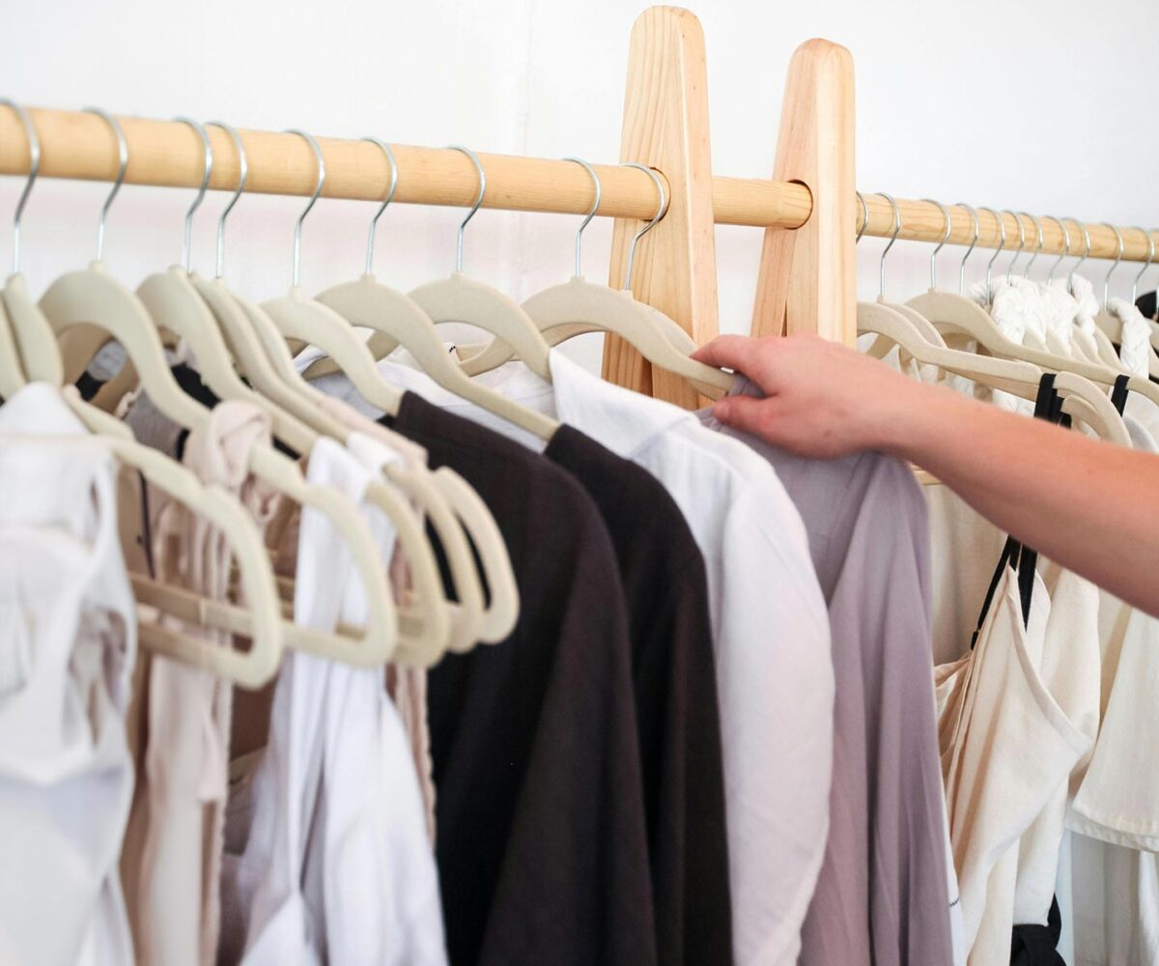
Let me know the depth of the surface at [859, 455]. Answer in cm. 103.9 cm
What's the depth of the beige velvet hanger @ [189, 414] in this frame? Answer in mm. 862 mm
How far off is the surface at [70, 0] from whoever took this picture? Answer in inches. 45.5 in
